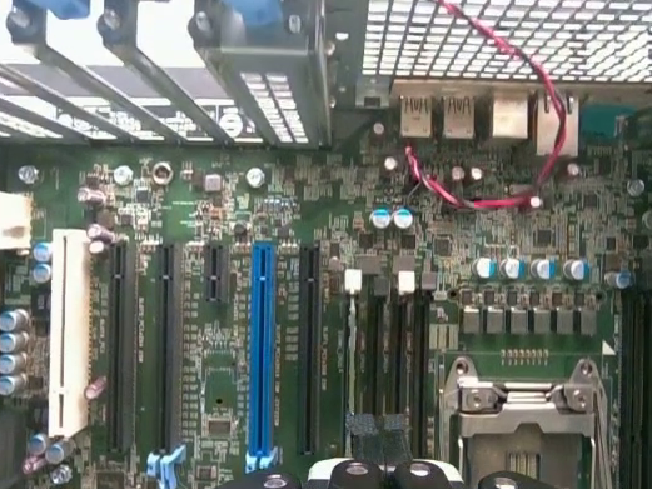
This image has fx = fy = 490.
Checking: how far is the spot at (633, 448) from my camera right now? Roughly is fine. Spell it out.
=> twenty-one centimetres
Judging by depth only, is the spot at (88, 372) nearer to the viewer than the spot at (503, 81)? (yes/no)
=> no
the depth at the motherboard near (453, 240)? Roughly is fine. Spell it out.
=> twenty-two centimetres
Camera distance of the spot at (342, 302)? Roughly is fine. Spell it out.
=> twenty-two centimetres
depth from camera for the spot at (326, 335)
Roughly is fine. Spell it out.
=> twenty-two centimetres
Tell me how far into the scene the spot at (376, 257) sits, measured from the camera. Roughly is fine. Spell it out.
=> twenty-two centimetres
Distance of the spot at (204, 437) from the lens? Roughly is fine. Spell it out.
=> twenty-two centimetres
